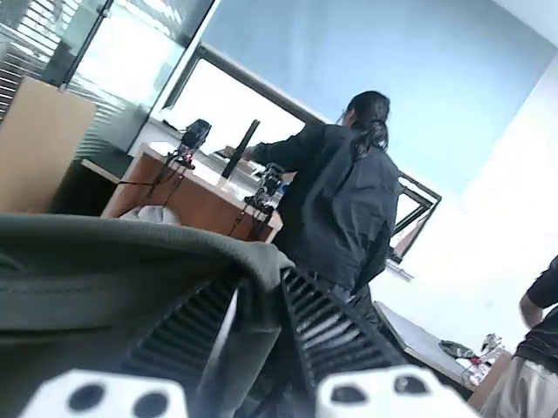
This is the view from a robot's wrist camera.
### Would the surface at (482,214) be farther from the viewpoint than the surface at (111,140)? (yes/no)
Yes

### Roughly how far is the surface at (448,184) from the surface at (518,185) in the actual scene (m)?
0.45 meters

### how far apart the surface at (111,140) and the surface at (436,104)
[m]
1.93 meters

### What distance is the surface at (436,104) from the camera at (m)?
2.47 meters

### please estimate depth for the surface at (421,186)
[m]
2.54 meters

